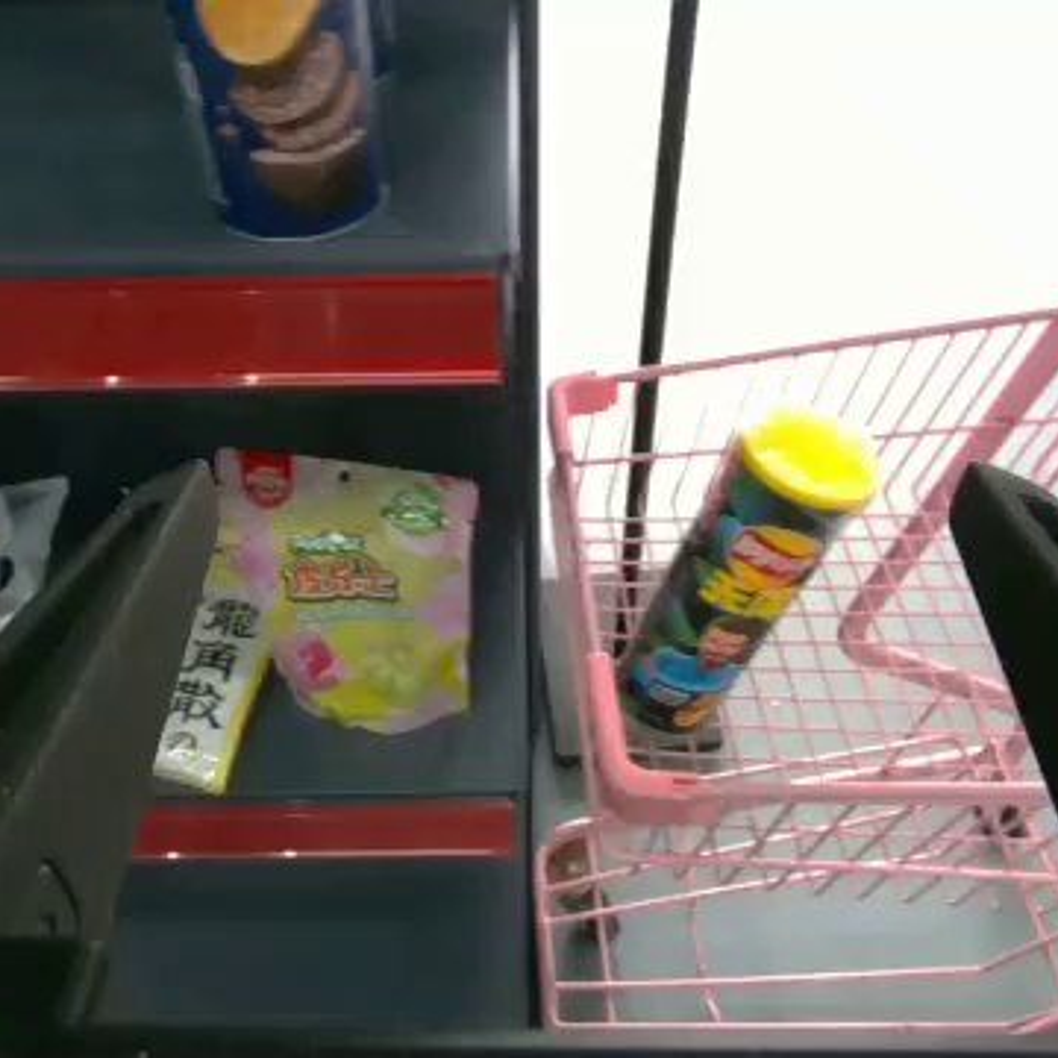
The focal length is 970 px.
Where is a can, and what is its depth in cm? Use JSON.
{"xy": [797, 474], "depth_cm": 43.9}
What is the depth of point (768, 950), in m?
1.097
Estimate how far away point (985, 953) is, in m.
1.110
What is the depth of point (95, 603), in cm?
9.5
